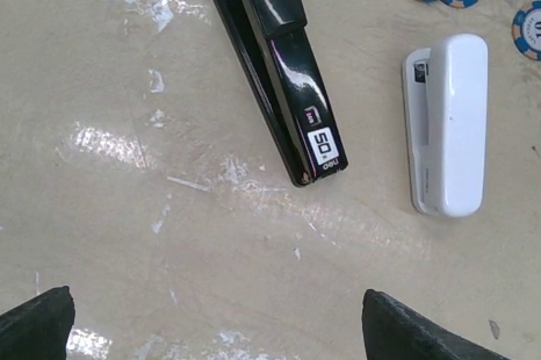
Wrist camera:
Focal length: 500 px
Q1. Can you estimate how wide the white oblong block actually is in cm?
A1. Somewhere near 4.9 cm.

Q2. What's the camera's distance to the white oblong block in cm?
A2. The camera is 28.1 cm from the white oblong block.

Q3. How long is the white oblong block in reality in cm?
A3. Maybe 9.9 cm.

